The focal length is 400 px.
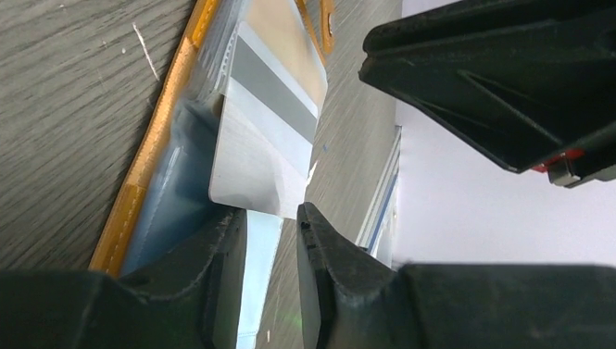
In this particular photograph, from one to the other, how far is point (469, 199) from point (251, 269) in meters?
0.515

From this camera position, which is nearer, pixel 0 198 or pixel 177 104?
pixel 0 198

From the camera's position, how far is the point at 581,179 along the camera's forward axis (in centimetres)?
16.5

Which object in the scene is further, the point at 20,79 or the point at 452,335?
the point at 20,79

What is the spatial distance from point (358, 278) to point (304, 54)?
0.387ft

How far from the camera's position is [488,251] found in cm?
64.5

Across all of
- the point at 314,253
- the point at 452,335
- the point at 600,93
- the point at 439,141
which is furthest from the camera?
the point at 439,141

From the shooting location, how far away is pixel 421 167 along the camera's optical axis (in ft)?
1.954

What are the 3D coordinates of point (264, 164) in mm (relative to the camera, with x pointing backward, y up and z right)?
(-146, 4, -16)

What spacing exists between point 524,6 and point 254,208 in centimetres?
12.2

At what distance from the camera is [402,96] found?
0.551 ft

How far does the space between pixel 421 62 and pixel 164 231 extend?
4.27 inches

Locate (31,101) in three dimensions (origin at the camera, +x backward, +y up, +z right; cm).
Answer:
(-7.3, 1.4, -5.4)

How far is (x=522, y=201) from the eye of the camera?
569 mm

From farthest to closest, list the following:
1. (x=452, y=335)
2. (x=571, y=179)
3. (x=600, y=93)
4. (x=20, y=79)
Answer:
1. (x=571, y=179)
2. (x=600, y=93)
3. (x=20, y=79)
4. (x=452, y=335)

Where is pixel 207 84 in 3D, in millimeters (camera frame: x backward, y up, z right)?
(-112, 26, -29)

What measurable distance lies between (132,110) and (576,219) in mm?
613

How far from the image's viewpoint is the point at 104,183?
0.094 m

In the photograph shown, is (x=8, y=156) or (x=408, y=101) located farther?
(x=408, y=101)

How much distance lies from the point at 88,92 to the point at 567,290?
0.090 metres

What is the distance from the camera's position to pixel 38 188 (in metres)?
0.077

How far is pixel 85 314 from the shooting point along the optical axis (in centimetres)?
3.1

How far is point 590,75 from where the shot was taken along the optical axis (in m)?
0.143
